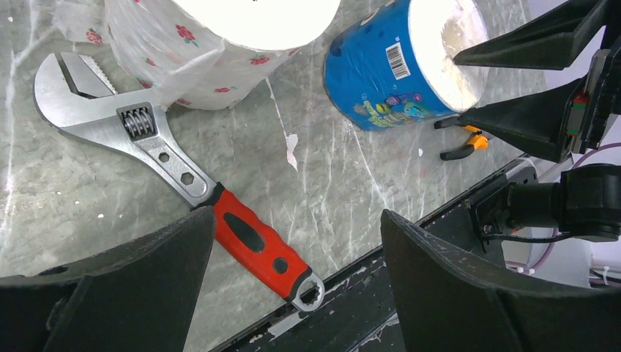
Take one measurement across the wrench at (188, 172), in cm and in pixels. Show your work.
Real size ≈ 21.0 cm
Edges: (41, 63), (297, 254)
Size in the image = sqrt((297 - 41)^2 + (254 - 63)^2) = 319 px
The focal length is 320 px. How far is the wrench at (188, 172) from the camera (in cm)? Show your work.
Depth = focal length * real size / size in the image = 320 * 21.0 / 319 = 21.1 cm
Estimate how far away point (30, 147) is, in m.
0.184
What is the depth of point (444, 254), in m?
0.092
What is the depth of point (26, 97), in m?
0.186
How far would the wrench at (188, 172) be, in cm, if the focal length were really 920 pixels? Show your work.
Depth = focal length * real size / size in the image = 920 * 21.0 / 319 = 60.6 cm
